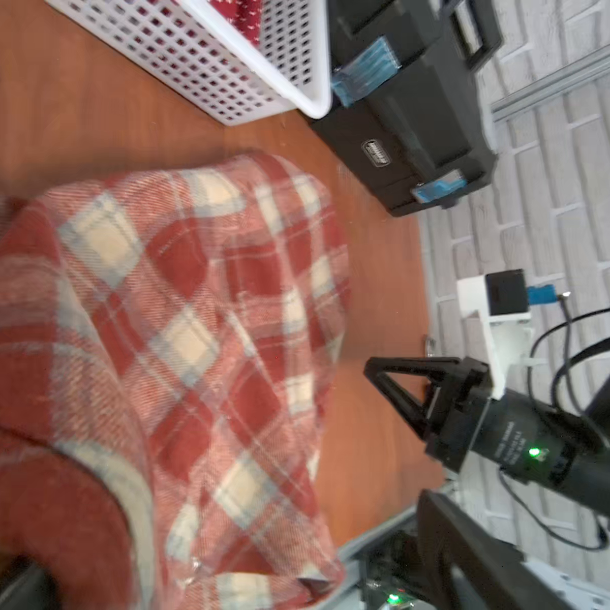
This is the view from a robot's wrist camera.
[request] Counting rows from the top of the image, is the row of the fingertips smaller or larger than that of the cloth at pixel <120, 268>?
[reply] larger
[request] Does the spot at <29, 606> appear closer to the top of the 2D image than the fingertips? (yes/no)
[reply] no
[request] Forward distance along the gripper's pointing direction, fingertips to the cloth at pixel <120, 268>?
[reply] 6 inches
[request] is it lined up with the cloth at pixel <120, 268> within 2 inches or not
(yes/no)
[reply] no
